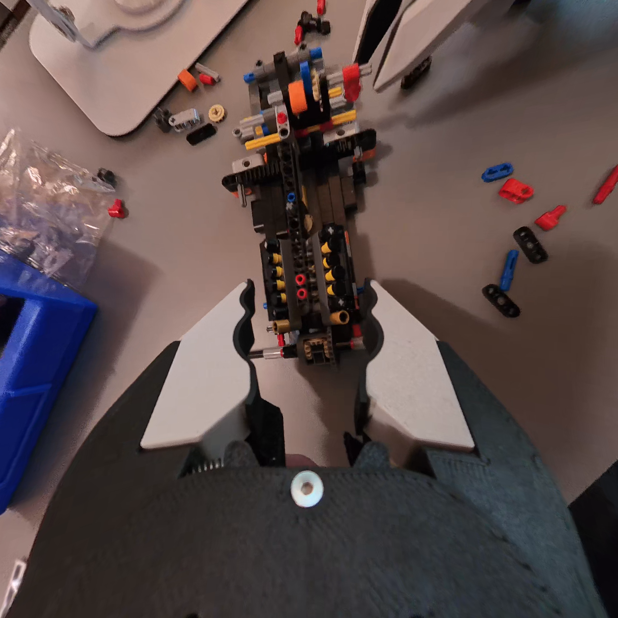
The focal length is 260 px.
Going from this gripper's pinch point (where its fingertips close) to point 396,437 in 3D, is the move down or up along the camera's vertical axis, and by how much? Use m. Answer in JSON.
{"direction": "down", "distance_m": 0.047}

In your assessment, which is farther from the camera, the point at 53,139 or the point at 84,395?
the point at 53,139

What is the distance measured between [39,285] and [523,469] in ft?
0.866

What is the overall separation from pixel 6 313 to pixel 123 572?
22.6 cm

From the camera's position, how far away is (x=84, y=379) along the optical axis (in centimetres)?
20.8

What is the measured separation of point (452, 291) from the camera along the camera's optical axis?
0.161 meters

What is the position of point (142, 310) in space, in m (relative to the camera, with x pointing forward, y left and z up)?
(0.203, 0.130, -0.001)

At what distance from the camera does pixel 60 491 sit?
52mm

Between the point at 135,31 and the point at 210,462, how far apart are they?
33.5 cm

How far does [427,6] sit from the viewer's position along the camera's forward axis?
107 mm

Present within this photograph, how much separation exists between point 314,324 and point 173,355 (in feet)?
0.270

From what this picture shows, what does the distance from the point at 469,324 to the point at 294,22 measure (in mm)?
252

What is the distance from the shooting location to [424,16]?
11.0 cm

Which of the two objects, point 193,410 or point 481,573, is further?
point 193,410

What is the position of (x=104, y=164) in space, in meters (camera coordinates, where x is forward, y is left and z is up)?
(0.220, 0.173, 0.122)

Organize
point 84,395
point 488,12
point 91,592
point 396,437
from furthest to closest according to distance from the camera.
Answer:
point 84,395
point 488,12
point 396,437
point 91,592

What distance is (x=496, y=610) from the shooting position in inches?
1.44

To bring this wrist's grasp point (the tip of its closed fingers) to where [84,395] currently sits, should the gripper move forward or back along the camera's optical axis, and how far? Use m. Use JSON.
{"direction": "forward", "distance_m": 0.056}

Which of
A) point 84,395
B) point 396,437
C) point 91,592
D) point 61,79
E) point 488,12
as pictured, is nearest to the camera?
point 91,592

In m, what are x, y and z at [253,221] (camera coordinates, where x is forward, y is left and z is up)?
(0.180, 0.038, 0.061)

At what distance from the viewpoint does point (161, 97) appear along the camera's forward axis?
0.210 meters

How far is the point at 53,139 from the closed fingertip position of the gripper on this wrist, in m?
0.279

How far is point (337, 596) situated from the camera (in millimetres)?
38

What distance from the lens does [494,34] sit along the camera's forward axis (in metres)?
0.166

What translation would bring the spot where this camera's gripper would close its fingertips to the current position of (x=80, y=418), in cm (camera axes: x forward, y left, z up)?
(5.5, 18.2, -10.3)

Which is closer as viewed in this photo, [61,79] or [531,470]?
[531,470]

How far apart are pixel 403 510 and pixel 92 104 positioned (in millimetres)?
342
